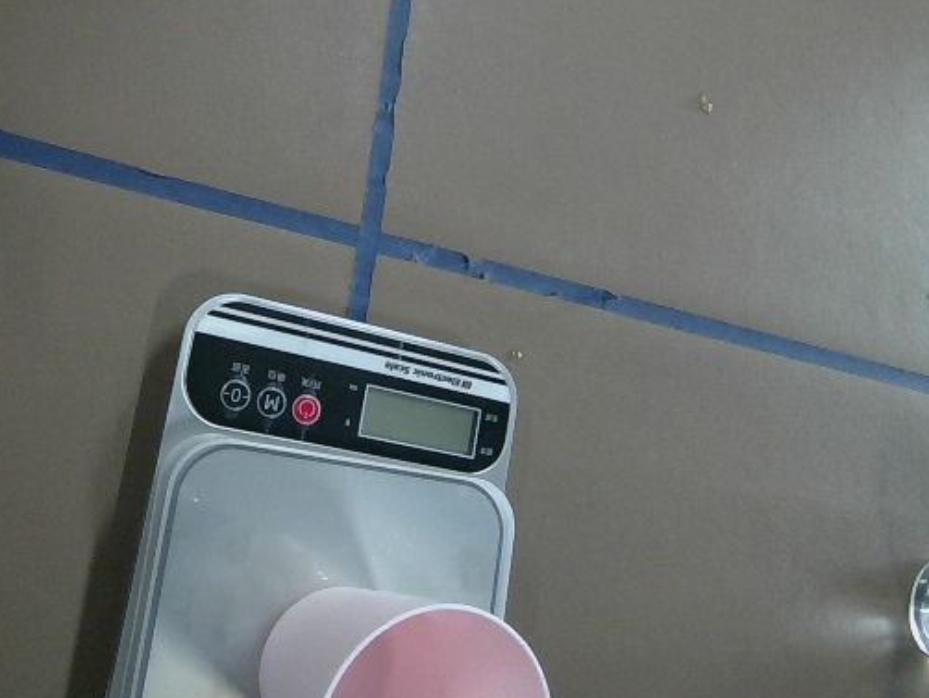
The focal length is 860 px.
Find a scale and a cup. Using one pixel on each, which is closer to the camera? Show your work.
Scale: pixel (335, 448), depth ≈ 34.0 cm
Cup: pixel (385, 687), depth ≈ 30.6 cm
Compare the depths: 30.6 < 34.0
Answer: cup
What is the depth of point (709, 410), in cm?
44.0
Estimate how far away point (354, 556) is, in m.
0.327
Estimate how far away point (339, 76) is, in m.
0.373
